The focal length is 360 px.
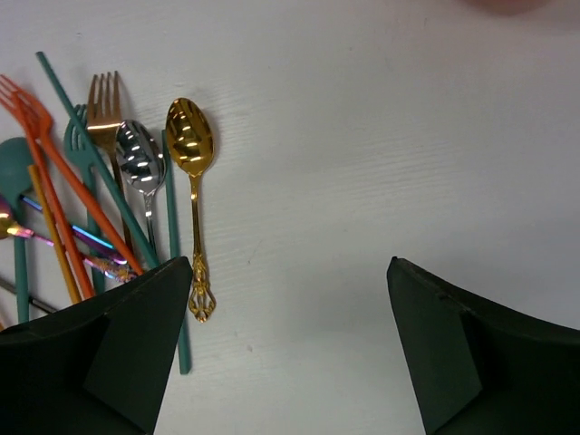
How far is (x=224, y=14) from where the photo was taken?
25.5 centimetres

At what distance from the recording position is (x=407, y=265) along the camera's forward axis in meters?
0.128

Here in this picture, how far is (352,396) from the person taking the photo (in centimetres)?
27.1

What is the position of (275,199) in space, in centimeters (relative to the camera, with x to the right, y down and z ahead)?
(-0.9, -1.2, 26.3)

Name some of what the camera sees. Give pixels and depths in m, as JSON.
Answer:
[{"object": "gold fork", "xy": [104, 98], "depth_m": 0.259}, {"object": "gold spoon", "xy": [190, 145], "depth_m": 0.243}, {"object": "silver spoon", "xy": [140, 154], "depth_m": 0.245}]

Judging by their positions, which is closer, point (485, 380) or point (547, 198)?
point (485, 380)

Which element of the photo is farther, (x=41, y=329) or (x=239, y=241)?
(x=239, y=241)

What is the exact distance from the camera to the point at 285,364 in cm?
27.2

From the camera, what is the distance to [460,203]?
10.04 inches

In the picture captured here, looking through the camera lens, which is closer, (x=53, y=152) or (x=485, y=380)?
(x=485, y=380)

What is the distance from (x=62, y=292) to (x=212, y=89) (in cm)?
19.6

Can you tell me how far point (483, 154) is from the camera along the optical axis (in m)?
0.251

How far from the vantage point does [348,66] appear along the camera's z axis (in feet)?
0.828

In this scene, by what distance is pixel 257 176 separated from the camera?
0.861ft

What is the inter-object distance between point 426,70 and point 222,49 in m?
0.146

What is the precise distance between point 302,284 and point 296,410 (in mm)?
100

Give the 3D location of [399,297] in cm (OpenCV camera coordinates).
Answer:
(4.2, 3.1, 13.4)
